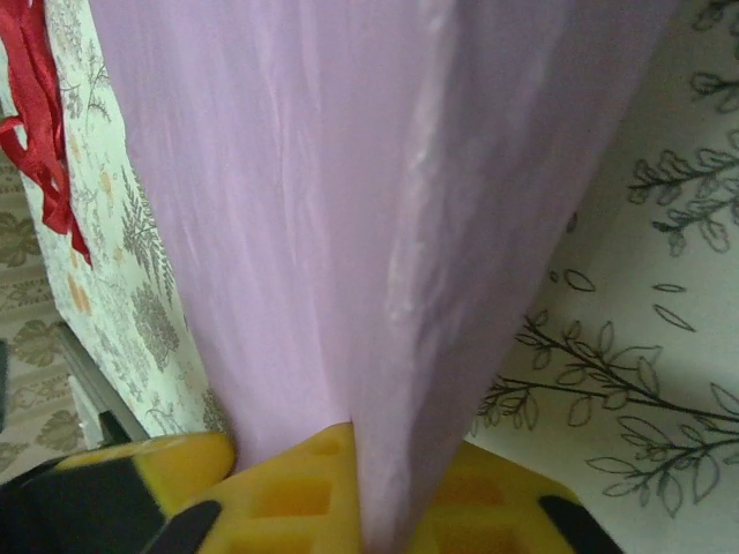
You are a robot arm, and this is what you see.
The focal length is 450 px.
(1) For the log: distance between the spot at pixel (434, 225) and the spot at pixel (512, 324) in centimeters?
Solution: Approximately 2.5 cm
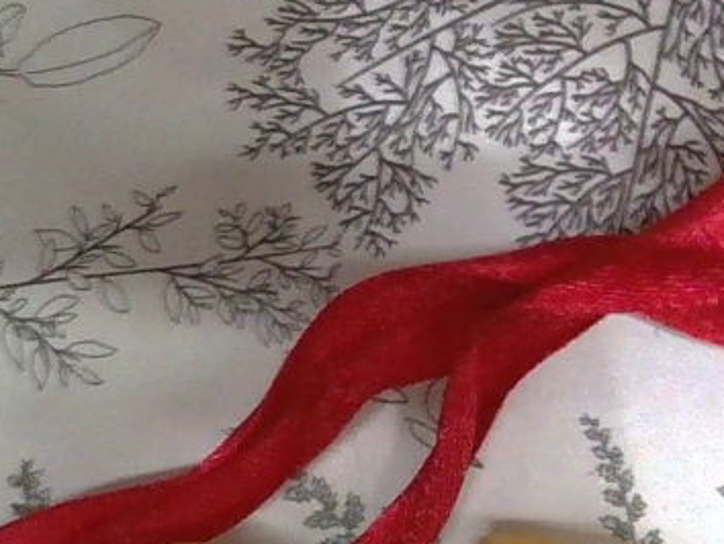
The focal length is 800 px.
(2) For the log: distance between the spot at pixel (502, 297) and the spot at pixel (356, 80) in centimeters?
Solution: Approximately 3.4 cm
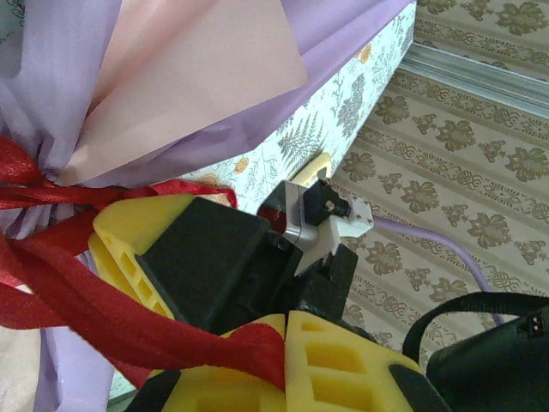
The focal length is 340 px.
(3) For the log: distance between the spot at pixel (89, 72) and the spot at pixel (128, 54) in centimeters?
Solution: Approximately 2.5 cm
